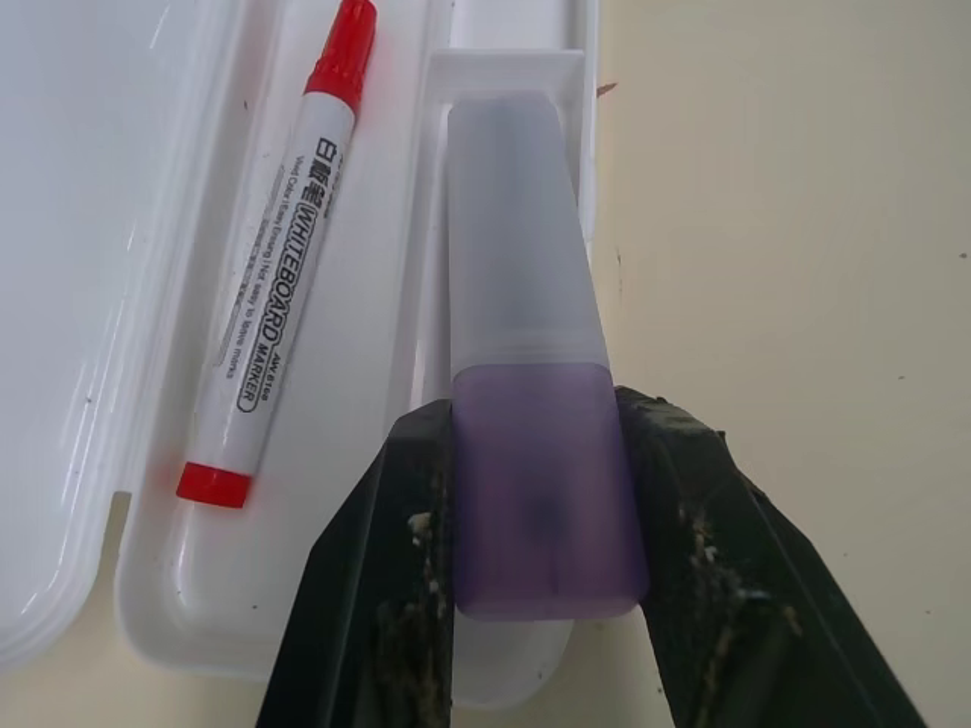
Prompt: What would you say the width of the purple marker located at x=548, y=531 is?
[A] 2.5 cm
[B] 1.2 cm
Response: A

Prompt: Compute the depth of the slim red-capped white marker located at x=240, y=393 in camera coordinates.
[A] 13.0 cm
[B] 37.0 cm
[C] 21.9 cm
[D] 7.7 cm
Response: A

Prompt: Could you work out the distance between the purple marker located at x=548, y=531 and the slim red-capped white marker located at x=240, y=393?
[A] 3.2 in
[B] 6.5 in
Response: A

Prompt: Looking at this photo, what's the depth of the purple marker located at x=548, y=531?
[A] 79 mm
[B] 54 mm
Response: A

